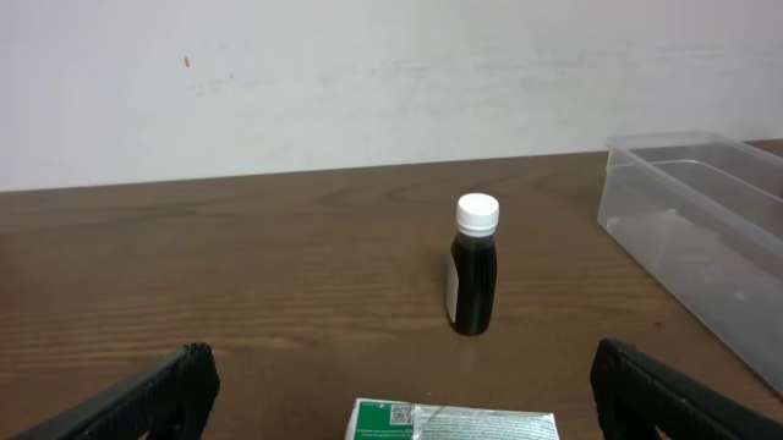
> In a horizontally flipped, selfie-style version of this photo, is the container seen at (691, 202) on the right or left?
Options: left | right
left
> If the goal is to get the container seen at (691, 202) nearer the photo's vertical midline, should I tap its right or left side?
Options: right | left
right
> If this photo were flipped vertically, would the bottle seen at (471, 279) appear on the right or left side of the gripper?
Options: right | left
right
